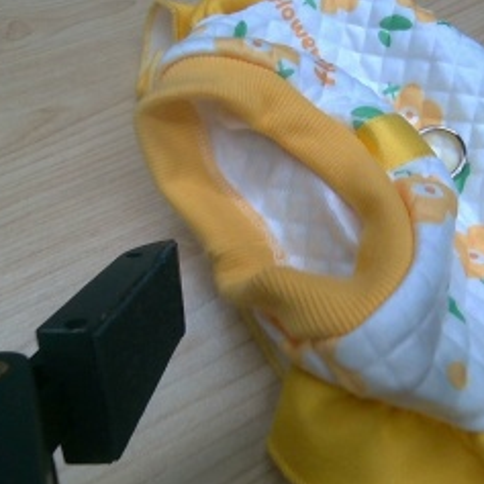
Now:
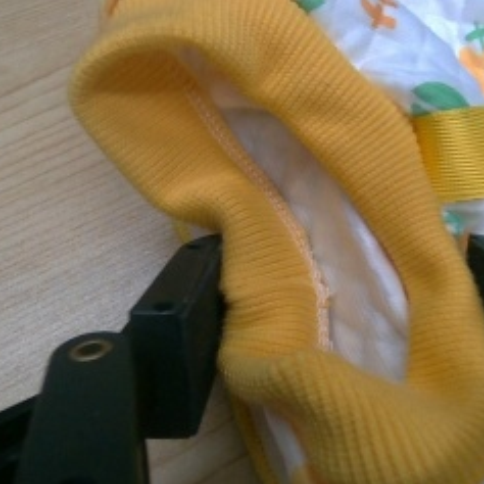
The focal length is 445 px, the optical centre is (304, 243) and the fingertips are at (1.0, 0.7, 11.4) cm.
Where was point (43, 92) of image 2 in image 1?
[98, 123]
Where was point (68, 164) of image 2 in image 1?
[118, 169]
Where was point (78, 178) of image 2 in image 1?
[125, 178]
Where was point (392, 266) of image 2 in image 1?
[352, 211]
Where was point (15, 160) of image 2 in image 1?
[81, 166]
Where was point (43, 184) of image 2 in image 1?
[102, 182]
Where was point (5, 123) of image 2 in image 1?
[72, 143]
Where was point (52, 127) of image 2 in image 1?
[105, 146]
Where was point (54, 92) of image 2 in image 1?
[105, 123]
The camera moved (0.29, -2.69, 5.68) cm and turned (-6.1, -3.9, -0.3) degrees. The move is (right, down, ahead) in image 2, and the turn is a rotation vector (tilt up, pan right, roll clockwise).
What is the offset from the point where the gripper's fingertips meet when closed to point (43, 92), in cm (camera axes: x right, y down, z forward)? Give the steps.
Same point in image 1: (98, 123)
Lens distortion: small
Without the rotation = (98, 123) rotated by (6.1, 3.9, 0.3) degrees = (128, 74)
Shift in x = 128 - 43 = 85 px
Pixels from centre = 128 - 304 = -176 px
Depth = (focal length × move right - pixels from centre × move ahead) / shift = (445 × 0.29 - (-176) × 5.68) / 85 = (129.05 - (-999.68)) / 85 = 1128.73 / 85 = 13.3 cm
Right of the camera = (x - centre x) × depth / focal length = (43 - 304) × 13.3 / 445 = -7.8 cm
Down from the camera = (y - centre y) × depth / focal length = (92 - 243) × 13.3 / 445 = -4.5 cm
From the fingertips = (right, down, depth) - fingertips = (-7.8, -4.5, 13.3) - (1.0, 0.7, 11.4) = (-8.8, -5.2, 1.9) cm
If I closed now, would that point be between the fingertips? no
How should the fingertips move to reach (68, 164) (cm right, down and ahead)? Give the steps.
Same point in image 1: (118, 169)
Lens distortion: small
Without the rotation = (118, 169) rotated by (6.1, 3.9, 0.3) degrees = (149, 121)
Shift in x = 149 - 68 = 81 px
Pixels from centre = 149 - 304 = -155 px
Depth = (focal length × move right - pixels from centre × move ahead) / shift = (445 × 0.29 - (-155) × 5.68) / 81 = (129.05 - (-880.4)) / 81 = 1009.45 / 81 = 12.5 cm
Right of the camera = (x - centre x) × depth / focal length = (68 - 304) × 12.5 / 445 = -6.6 cm
Down from the camera = (y - centre y) × depth / focal length = (164 - 243) × 12.5 / 445 = -2.2 cm
From the fingertips = (right, down, depth) - fingertips = (-6.6, -2.2, 12.5) - (1.0, 0.7, 11.4) = (-7.6, -2.9, 1.1) cm
If I closed now, would that point be between the fingertips? no
